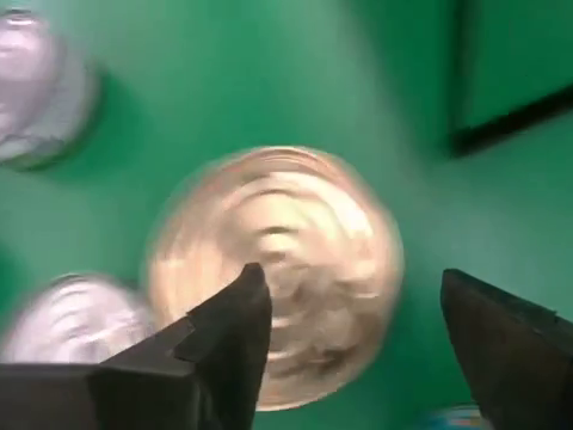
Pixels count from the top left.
- Cam-frame TCP up/down to face the silver tin at pixel [85, 320]: Down.
- fingertips → the silver-lidded tin at pixel [16, 88]: 218 mm.
- distance camera to the silver tin at pixel [85, 320]: 154 mm.
- side shift to align with the silver tin at pixel [85, 320]: 106 mm to the left.
